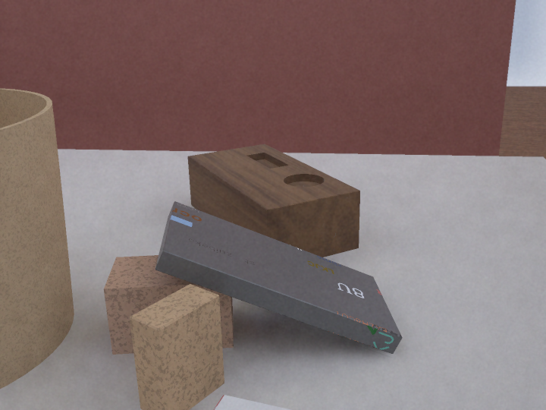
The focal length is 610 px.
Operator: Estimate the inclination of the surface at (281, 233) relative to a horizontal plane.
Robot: ~90 degrees.
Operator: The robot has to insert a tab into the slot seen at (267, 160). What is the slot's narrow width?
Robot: ~0.8 inches.
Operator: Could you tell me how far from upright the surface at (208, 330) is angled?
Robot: ~0 degrees.
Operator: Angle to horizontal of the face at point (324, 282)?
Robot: ~25 degrees.
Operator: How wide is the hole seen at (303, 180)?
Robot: ~1.3 inches.
